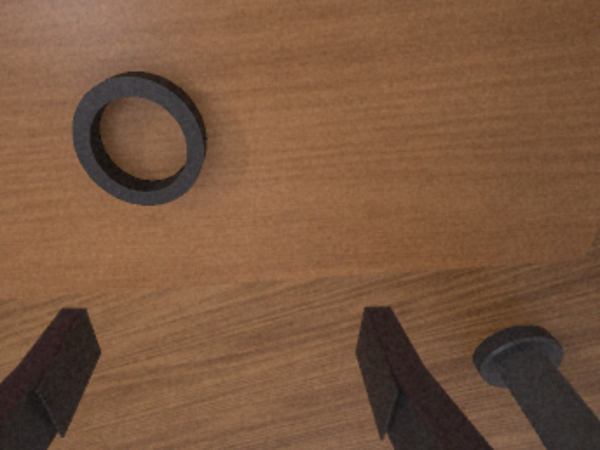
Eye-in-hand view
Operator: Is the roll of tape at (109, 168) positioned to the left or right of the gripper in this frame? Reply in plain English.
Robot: Relative to the gripper, the roll of tape at (109, 168) is on the left.
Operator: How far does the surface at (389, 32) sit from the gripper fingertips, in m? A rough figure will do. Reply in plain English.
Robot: The surface at (389, 32) sits 0.26 metres from the gripper's fingertips.
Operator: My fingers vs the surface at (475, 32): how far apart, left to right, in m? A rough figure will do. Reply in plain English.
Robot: Seen from the wrist camera, the surface at (475, 32) is offset from the fingertips by 0.17 metres right.
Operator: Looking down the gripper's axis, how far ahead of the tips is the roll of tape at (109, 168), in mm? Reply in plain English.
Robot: The fingertips would draw even with the roll of tape at (109, 168) after a forward move of 216 millimetres.
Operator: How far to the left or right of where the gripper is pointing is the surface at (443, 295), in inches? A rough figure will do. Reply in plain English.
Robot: The horizontal offset in the image from the tool tip to the surface at (443, 295) is 9 inches right.
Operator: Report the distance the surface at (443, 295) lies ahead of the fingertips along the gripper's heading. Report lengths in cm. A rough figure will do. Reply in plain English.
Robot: For the fingertips to be even with the surface at (443, 295), the arm must advance 23 centimetres.
